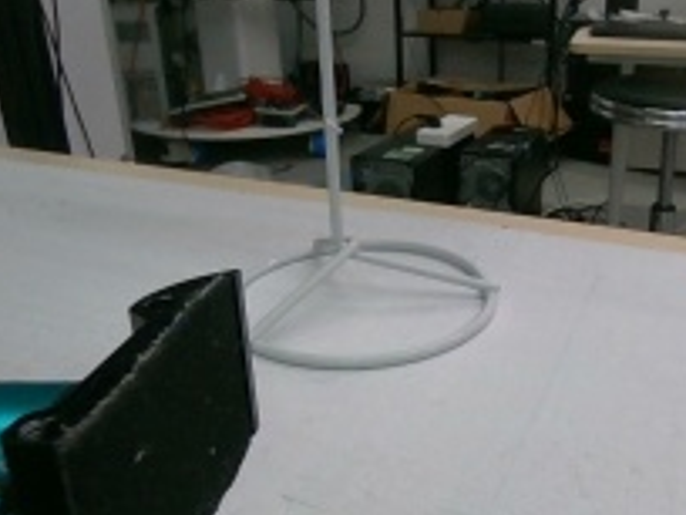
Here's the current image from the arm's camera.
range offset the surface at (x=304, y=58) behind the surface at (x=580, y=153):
0.5 m
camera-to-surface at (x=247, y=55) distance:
3.1 m
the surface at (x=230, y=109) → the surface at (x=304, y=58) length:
0.5 m
